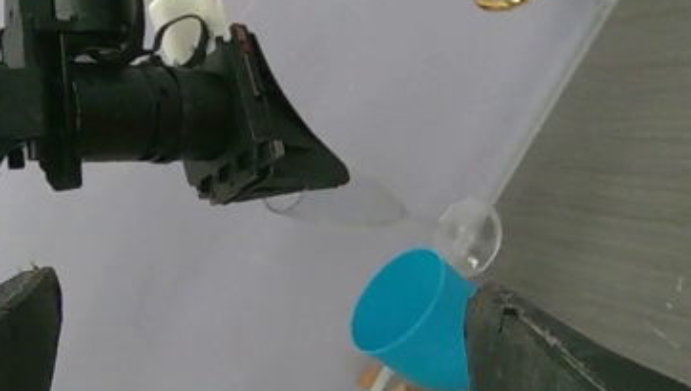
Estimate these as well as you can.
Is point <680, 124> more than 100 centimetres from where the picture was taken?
No.
